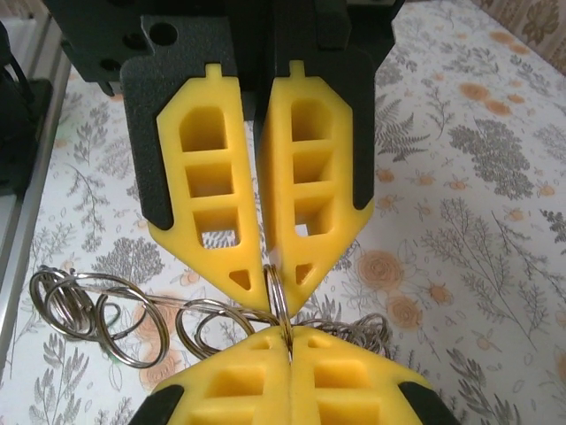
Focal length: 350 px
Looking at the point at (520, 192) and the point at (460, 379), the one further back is the point at (520, 192).
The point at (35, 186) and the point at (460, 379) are 0.44 m apart.
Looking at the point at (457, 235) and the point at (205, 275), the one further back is the point at (457, 235).
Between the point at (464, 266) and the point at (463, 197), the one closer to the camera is the point at (464, 266).
